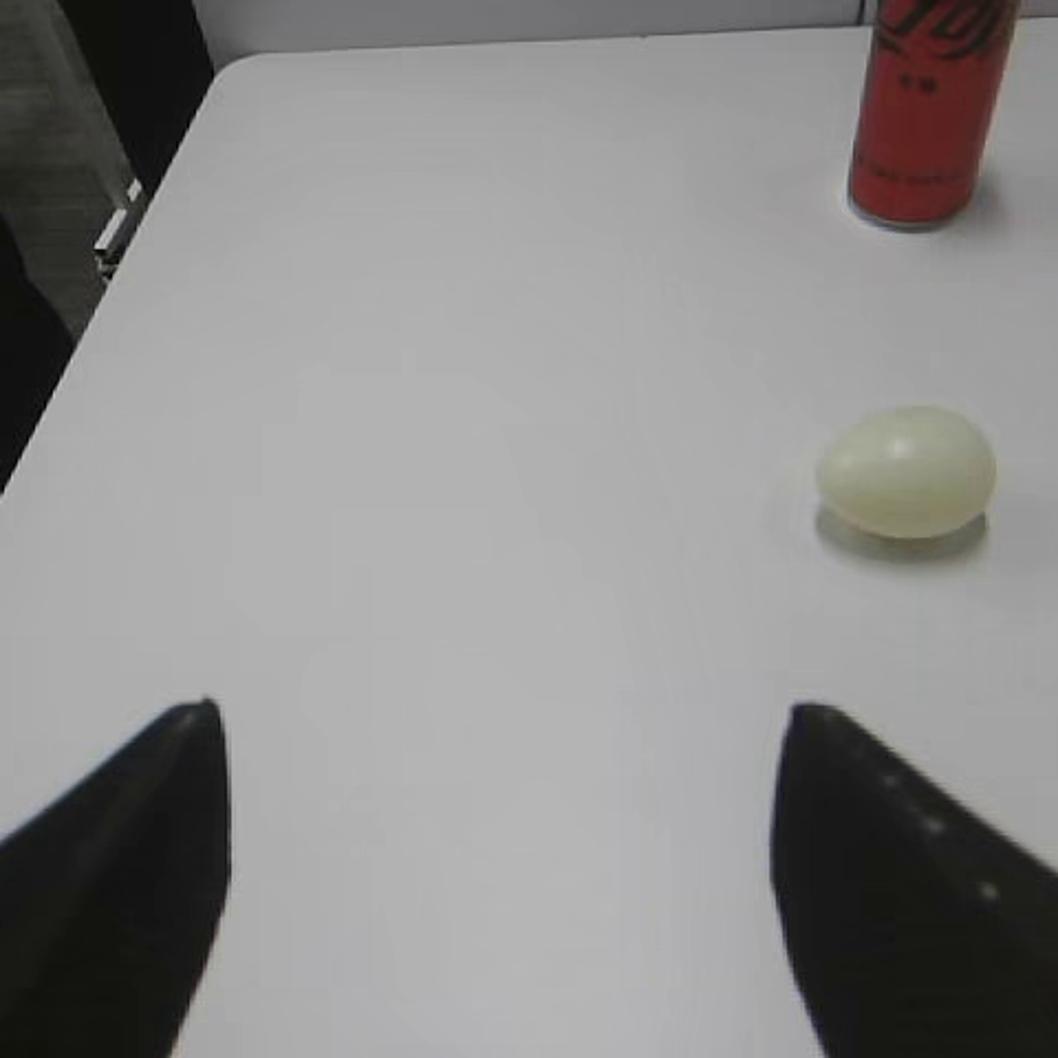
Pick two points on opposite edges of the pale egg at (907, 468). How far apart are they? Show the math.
Physical size ≈ 4.5 cm
Opposite edges: (907, 406), (907, 541)
Size in the image = 541 − 406 = 135 px
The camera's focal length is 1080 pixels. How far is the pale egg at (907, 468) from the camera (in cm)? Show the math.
Depth = focal length × physical size / size in the image = 1080 × 4.5 / 135 = 36.0 cm
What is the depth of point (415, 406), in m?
0.446
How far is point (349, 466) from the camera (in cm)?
42.9
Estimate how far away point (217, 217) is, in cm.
54.3
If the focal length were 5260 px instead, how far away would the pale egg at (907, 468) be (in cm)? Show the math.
Depth = focal length × physical size / size in the image = 5260 × 4.5 / 135 = 175.3 cm
